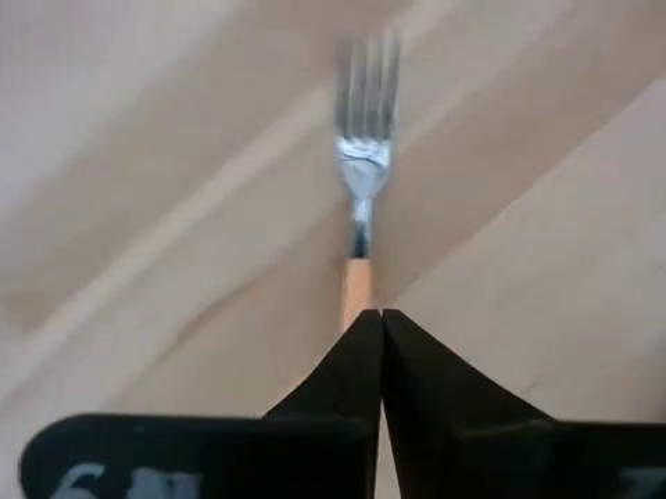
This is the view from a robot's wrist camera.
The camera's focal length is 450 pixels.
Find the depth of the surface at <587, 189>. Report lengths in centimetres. 19.6
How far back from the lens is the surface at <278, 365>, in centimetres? 19.6
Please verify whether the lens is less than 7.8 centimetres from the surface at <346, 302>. no
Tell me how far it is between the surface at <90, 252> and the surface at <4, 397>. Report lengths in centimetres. 7.3
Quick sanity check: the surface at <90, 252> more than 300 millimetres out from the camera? no
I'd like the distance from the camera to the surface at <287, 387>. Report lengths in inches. 7.7
